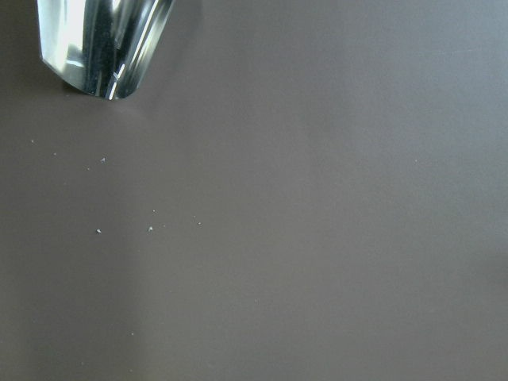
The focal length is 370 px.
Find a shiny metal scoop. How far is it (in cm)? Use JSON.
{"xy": [98, 43], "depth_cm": 25.7}
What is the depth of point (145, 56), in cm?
25.5
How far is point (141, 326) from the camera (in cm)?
29.8
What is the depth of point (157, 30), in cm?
25.1
